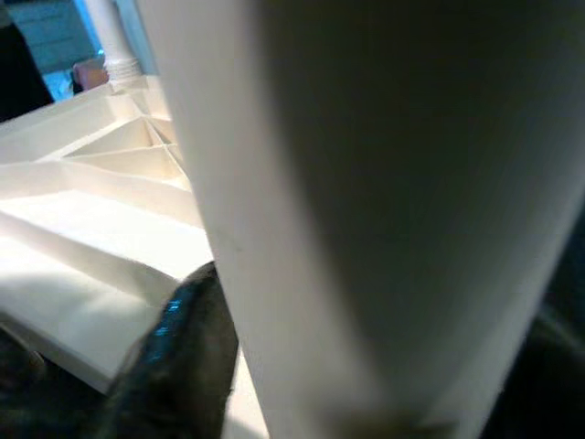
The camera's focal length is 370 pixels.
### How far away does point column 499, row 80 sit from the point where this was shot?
1.7 in

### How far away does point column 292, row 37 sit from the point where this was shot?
1.5 in

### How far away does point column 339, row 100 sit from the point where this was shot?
1.6 in

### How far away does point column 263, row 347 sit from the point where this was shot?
2.4 in

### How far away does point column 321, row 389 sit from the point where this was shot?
2.4 in

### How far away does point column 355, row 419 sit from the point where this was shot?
2.4 in

